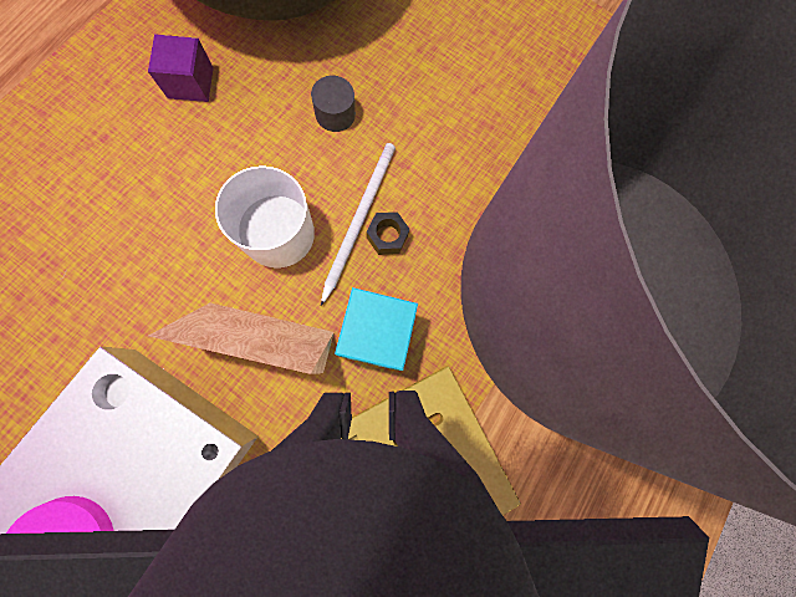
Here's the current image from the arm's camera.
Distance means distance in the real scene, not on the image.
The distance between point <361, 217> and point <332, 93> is 88 mm.
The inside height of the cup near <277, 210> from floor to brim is 36 mm.
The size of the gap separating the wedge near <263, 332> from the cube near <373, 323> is 8 mm.
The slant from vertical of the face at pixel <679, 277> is 90 degrees.
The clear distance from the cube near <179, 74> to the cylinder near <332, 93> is 77 mm.
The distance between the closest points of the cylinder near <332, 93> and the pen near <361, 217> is 31 mm.
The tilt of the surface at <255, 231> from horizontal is 0 degrees.
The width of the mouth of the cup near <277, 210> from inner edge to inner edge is 50 mm.
